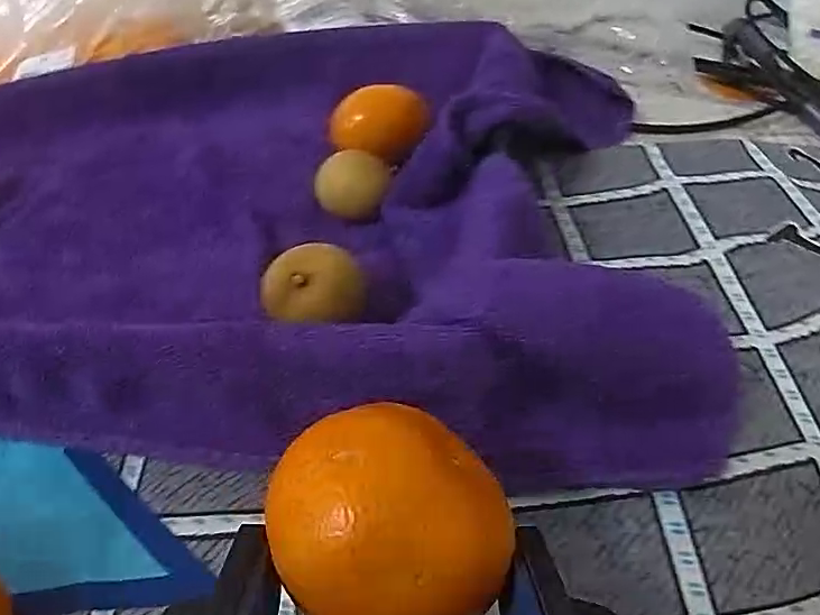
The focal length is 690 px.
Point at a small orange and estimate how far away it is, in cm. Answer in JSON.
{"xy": [385, 519], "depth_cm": 9.7}
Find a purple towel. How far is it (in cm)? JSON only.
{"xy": [609, 382], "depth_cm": 13.8}
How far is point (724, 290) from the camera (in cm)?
18.5
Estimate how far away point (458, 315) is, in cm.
13.7
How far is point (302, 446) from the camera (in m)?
0.11
